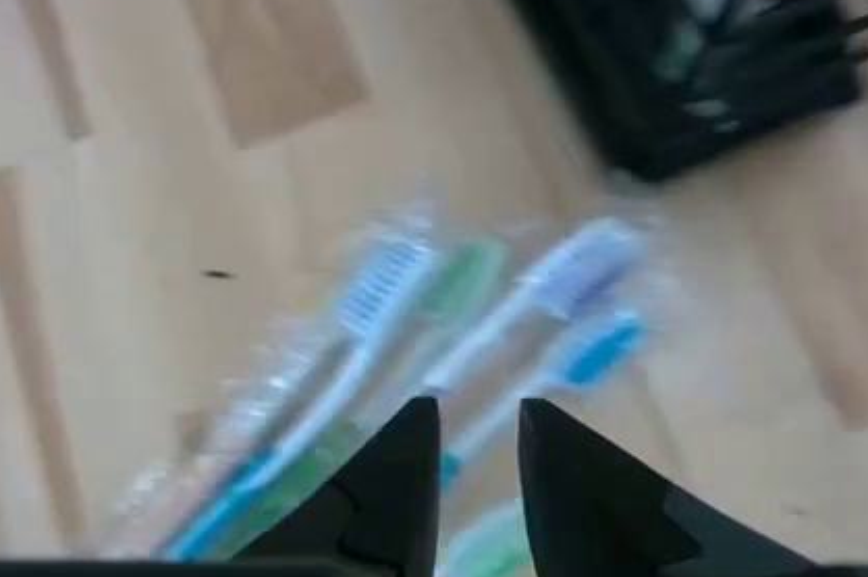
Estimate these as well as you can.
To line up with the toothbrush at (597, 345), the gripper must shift right.
